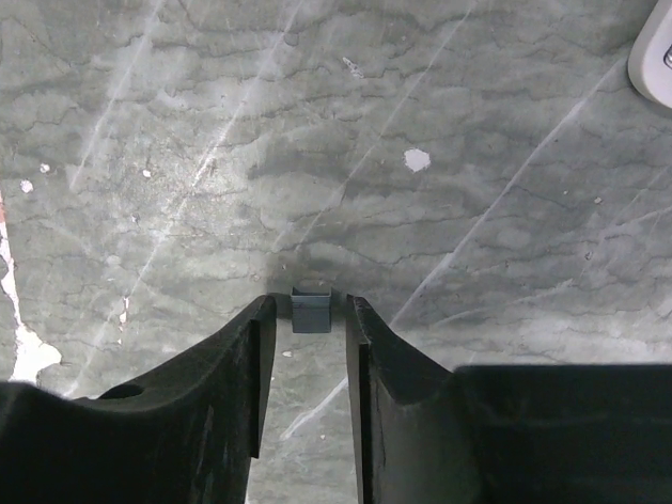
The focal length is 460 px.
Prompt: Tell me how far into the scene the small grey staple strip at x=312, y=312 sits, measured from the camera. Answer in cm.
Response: 15.1

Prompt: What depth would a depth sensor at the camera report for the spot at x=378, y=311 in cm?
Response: 15.4

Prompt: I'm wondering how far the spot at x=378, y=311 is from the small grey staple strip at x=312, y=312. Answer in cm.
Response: 2.2

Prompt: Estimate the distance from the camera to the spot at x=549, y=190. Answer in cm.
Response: 13.4

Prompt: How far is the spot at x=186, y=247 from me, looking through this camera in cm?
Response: 14.2

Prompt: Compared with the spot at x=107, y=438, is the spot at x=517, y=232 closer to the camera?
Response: no

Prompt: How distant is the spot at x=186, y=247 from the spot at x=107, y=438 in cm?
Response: 10.1

